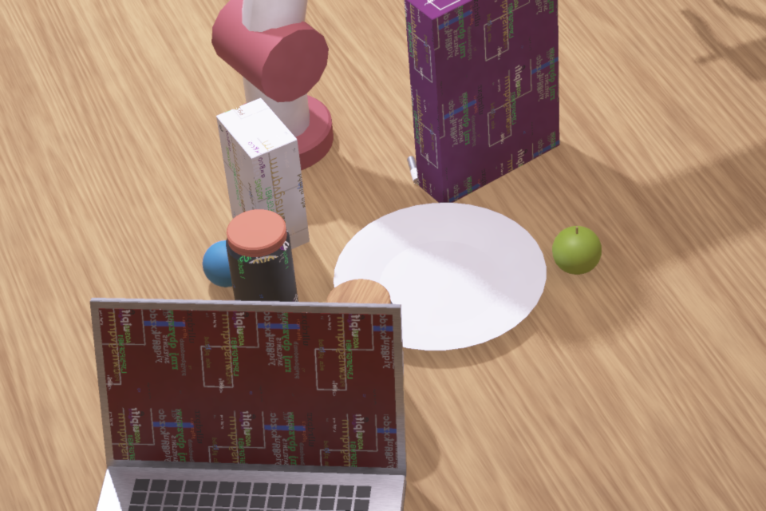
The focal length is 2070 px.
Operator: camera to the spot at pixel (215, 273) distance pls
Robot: Maybe 2.49 m.
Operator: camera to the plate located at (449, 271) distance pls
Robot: Maybe 2.51 m.
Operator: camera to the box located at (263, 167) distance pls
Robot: Maybe 2.46 m.
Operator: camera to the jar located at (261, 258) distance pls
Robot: Maybe 2.36 m.
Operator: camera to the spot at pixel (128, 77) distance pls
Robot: Maybe 2.84 m.
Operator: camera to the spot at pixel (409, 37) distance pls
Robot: Maybe 2.47 m.
